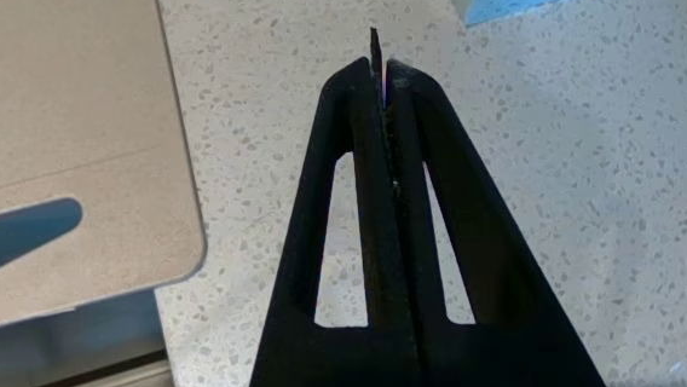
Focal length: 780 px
The depth of the spot at 532,191 is 350 mm.
The distance between the camera and the spot at 624,282 comes out to 337 mm.
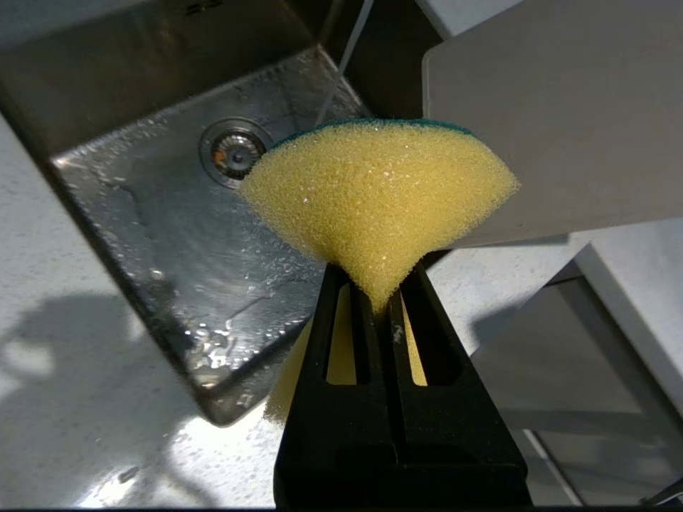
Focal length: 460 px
The depth of the spot at 57,491 is 353 mm.
The distance between the camera and the spot at 239,138 comes out to 718 mm.
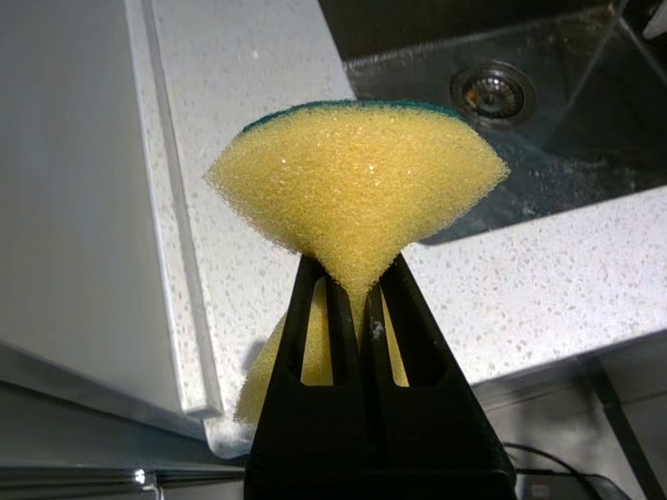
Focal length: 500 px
The depth of the spot at 626,56 is 729 mm.
The distance between the camera and the spot at 635,389 comes out to 973 mm.
